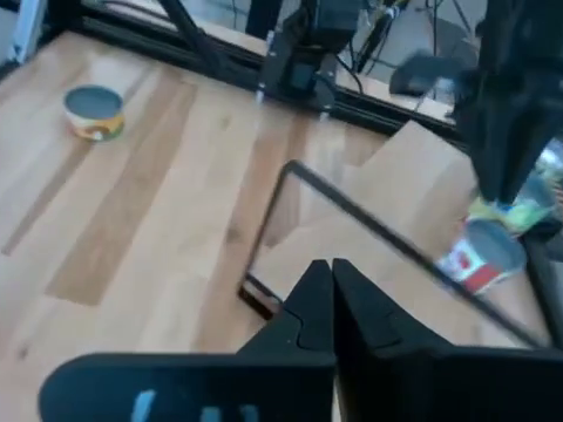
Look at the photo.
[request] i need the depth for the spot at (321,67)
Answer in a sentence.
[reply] The range from the camera to the spot at (321,67) is 582 millimetres.
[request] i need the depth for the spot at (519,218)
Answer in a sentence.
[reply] The range from the camera to the spot at (519,218) is 396 millimetres.
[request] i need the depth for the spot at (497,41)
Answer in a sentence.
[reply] The range from the camera to the spot at (497,41) is 266 millimetres.
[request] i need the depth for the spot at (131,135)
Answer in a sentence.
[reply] The range from the camera to the spot at (131,135) is 479 millimetres.
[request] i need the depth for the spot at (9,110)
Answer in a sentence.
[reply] The range from the camera to the spot at (9,110) is 451 millimetres.
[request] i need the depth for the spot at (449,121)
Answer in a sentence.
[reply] The range from the camera to the spot at (449,121) is 684 millimetres.
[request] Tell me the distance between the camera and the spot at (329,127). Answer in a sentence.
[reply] The distance from the camera to the spot at (329,127) comes out to 603 millimetres.
